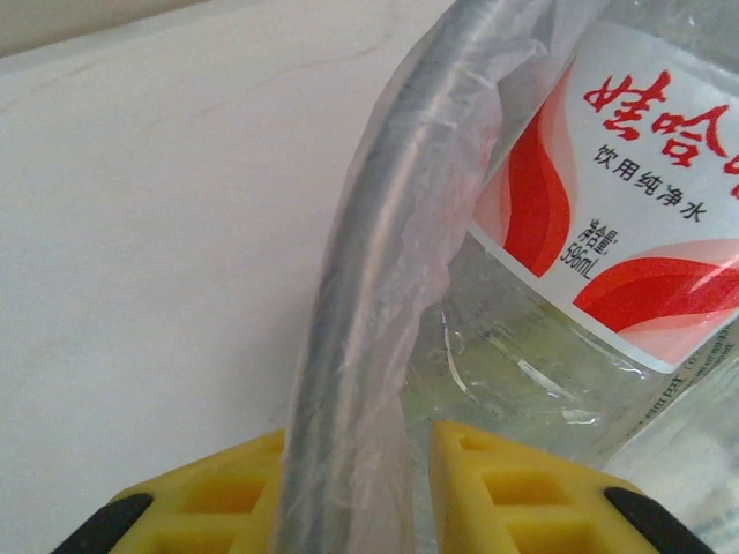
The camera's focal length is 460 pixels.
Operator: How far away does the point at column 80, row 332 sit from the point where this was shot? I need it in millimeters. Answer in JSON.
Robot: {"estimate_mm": 291}
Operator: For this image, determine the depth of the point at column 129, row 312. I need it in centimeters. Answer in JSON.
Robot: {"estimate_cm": 30.0}
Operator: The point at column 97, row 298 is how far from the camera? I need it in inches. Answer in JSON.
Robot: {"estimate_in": 11.7}
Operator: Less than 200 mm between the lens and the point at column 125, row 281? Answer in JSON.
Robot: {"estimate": false}
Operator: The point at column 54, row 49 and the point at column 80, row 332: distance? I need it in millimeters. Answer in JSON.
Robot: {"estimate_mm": 205}
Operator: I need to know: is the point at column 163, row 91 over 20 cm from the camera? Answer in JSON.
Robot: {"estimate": true}
